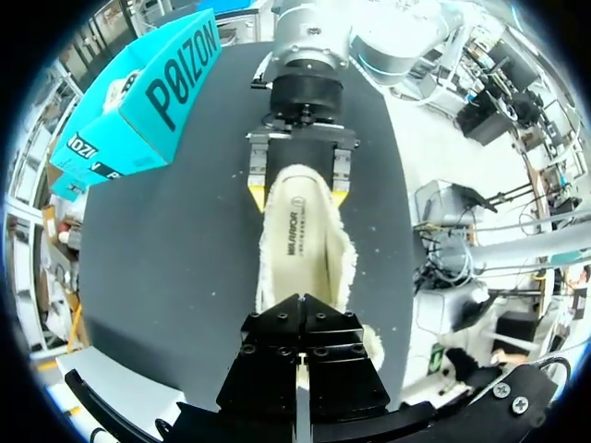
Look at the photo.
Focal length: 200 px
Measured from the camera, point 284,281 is 22.0 centimeters away.
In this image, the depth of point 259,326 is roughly 7.7 centimeters.
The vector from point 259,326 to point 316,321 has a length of 2.6 centimeters.
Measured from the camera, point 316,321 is 8.3 centimeters away.
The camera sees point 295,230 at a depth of 23.0 centimeters.
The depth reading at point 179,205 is 25.1 centimeters.
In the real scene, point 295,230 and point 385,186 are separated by 15.9 centimeters, point to point.
